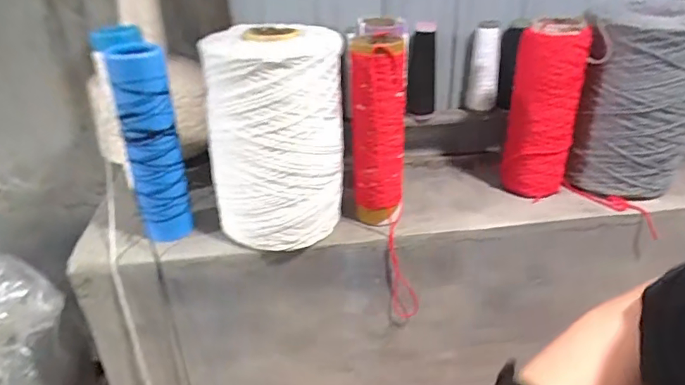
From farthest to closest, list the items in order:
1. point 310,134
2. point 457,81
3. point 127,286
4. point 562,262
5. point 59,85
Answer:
point 59,85 > point 457,81 > point 562,262 > point 127,286 > point 310,134

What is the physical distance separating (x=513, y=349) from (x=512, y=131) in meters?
0.41

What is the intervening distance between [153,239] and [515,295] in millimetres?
630

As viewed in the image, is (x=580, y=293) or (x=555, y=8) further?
(x=555, y=8)

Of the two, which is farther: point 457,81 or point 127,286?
point 457,81

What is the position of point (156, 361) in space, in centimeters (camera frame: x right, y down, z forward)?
(-32.4, 29.4, 85.9)

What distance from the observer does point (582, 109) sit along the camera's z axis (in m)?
0.82

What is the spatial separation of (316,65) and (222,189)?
0.24m

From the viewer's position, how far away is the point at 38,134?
1298 mm

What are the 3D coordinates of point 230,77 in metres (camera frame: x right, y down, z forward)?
(-0.146, -0.150, 0.642)

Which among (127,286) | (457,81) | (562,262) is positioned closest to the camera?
(127,286)

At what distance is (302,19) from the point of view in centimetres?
144.4

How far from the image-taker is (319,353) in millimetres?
891

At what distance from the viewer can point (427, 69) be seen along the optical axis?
0.88 m

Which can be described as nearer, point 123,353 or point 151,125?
point 151,125

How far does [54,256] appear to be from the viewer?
149.0 cm

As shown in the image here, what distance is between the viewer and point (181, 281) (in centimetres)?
78.4

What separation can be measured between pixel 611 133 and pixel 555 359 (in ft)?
1.85

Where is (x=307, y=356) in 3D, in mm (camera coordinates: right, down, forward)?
(-64, 297, 892)

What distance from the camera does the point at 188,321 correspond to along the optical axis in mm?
834

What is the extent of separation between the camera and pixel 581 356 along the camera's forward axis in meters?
0.36

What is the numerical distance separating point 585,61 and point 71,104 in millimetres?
1172

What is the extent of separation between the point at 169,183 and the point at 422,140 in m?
0.49
